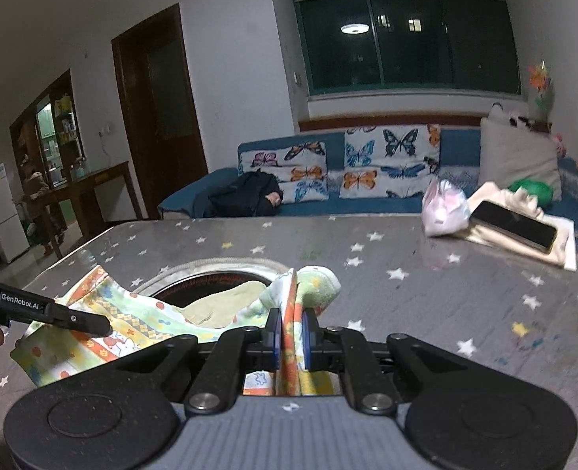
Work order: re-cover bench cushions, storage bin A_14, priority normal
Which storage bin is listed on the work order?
The work order lists storage bin A_14.
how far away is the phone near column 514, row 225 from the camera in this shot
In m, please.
About 0.39 metres
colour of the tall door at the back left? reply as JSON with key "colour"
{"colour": "brown"}
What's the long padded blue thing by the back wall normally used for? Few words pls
sitting on
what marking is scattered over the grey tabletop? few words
small white floral or star-like shapes
